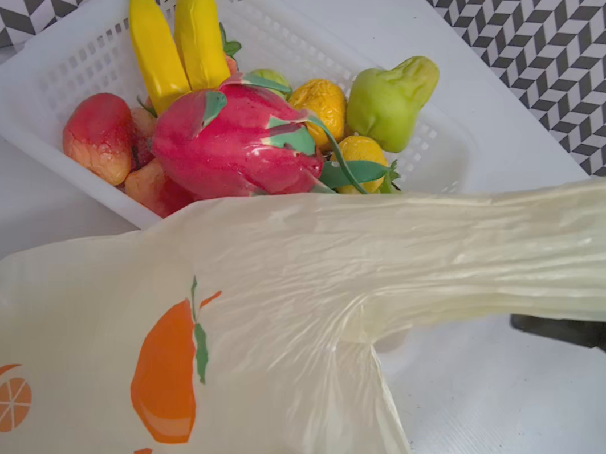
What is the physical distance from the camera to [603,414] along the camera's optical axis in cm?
40.7

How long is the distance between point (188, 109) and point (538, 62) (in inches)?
24.69

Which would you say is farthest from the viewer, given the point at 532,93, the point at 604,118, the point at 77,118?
the point at 532,93

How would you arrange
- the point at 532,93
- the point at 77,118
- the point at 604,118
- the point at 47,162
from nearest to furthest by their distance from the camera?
the point at 47,162
the point at 77,118
the point at 604,118
the point at 532,93

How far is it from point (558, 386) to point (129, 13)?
545mm

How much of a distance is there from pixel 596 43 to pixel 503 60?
13.1 centimetres

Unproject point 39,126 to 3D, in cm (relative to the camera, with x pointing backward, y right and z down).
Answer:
(-29.5, -19.4, -6.7)

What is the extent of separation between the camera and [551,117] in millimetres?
670

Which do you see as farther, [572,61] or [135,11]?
[572,61]

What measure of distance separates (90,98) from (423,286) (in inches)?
12.58

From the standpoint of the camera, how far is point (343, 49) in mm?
404

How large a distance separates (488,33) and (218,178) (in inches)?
24.48

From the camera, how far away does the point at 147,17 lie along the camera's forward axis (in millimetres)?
338

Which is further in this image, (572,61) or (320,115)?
(572,61)

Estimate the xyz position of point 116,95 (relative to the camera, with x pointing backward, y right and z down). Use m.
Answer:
(-0.339, -0.157, -0.100)

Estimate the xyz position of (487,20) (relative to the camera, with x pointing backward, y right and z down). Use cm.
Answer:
(-68.5, 31.3, -32.2)

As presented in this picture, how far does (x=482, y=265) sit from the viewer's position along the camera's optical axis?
0.372 feet

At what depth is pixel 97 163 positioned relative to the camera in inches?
12.30

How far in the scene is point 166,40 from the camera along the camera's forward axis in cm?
34.6

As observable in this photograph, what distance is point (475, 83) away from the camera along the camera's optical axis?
62.1cm

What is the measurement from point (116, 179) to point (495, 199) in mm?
293

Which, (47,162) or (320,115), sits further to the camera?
(320,115)

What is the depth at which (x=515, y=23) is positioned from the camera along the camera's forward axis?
2.156 ft
